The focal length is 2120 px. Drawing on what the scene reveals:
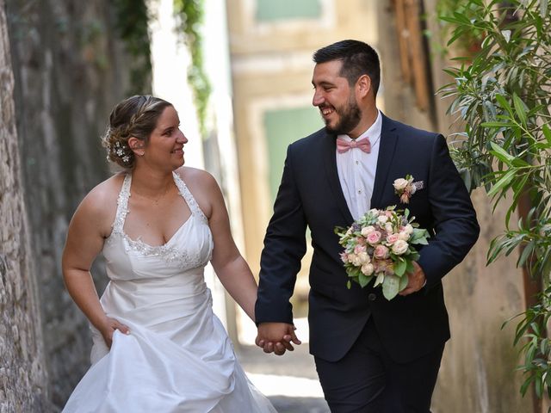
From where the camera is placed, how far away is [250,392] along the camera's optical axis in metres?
9.34

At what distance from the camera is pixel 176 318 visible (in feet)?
29.6

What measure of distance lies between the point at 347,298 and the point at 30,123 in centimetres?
686

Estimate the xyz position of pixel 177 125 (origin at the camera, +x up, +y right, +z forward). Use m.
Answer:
(0.35, -0.42, 9.14)

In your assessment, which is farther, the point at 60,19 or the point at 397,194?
the point at 60,19

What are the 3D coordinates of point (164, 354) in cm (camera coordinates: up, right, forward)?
(-62, -46, 880)

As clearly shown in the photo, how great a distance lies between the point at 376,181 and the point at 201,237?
117 cm

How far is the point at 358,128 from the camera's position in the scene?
8.55 meters

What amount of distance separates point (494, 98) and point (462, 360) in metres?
4.56

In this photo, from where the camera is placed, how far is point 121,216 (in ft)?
29.9

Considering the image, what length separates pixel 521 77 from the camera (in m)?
7.98

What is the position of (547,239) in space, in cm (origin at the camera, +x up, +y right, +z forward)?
(-12, 97, 753)

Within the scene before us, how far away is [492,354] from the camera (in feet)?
36.4

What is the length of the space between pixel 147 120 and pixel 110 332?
92 cm

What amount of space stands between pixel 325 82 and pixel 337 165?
0.40 meters

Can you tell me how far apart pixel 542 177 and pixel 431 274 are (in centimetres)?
101

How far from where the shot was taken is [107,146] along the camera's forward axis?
9310 mm

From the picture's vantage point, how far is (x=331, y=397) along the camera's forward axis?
27.7 ft

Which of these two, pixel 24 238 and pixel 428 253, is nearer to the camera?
pixel 428 253

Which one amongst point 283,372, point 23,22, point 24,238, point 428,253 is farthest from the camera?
point 283,372

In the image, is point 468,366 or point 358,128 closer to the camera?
point 358,128

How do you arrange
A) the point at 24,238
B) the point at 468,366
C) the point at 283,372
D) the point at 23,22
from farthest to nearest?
the point at 283,372 → the point at 23,22 → the point at 468,366 → the point at 24,238

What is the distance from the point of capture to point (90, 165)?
17751 millimetres
